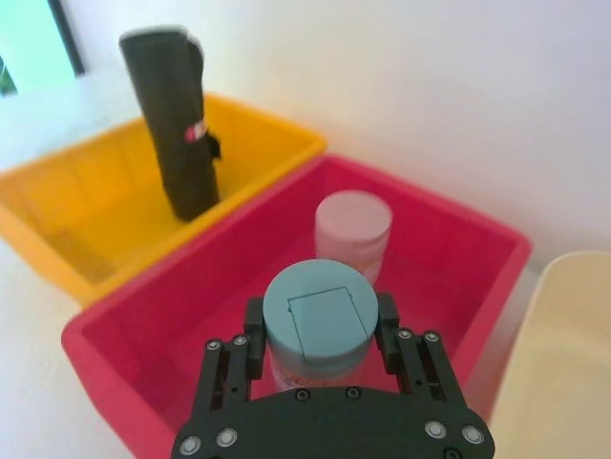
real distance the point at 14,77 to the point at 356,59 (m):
1.061
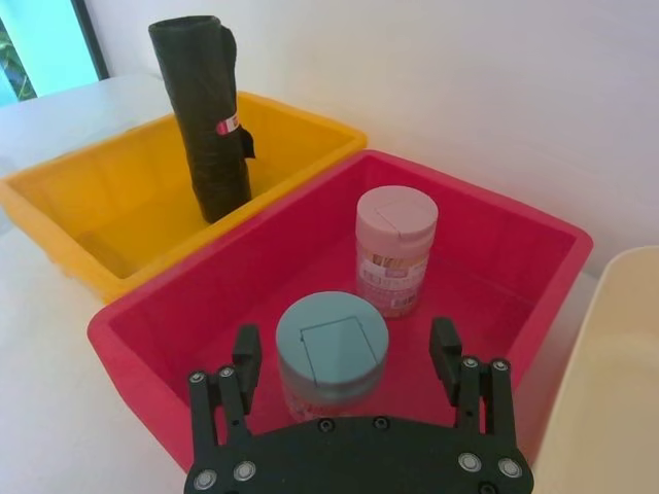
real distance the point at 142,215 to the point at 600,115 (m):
0.365
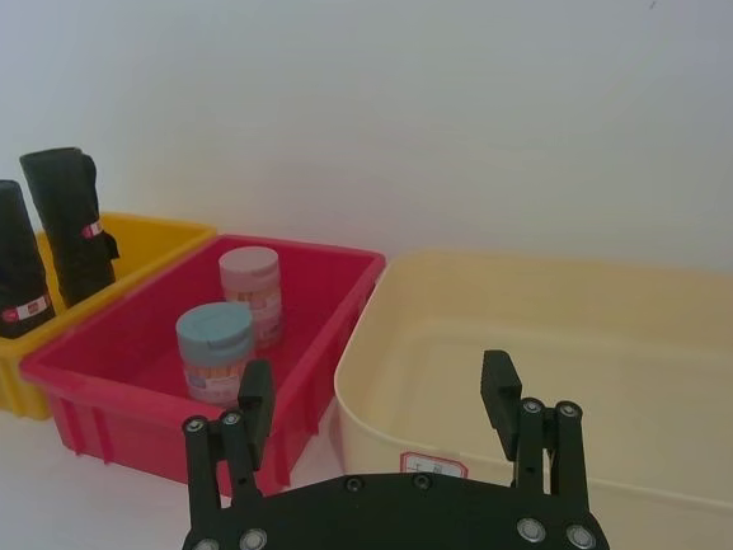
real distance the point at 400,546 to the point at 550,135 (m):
0.396
